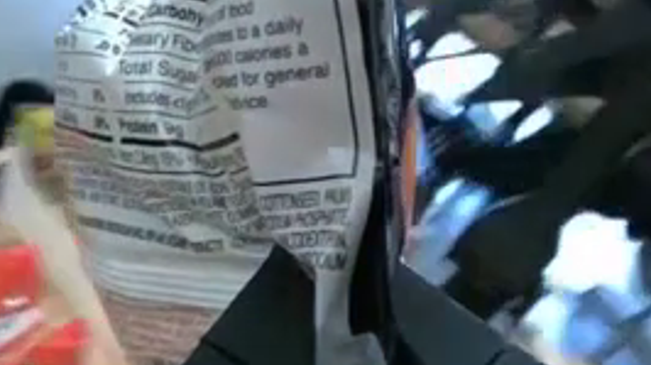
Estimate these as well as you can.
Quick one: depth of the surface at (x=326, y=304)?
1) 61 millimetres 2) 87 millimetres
2)
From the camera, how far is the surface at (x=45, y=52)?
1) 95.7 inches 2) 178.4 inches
1)
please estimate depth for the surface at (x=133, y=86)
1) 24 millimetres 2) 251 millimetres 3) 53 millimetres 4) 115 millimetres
4)
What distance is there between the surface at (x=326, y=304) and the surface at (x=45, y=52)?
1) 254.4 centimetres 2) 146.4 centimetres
1)
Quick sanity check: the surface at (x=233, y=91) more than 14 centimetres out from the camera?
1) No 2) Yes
1)
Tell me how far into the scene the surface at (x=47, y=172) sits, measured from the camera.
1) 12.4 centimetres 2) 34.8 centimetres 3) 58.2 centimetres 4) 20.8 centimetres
3)
